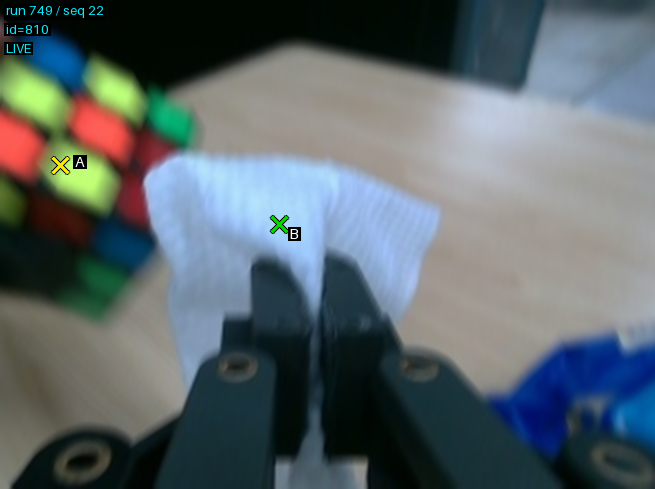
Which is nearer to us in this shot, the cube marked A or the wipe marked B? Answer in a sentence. The nearer one is the wipe.
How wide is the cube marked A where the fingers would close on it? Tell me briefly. Probably around 2.2 centimeters.
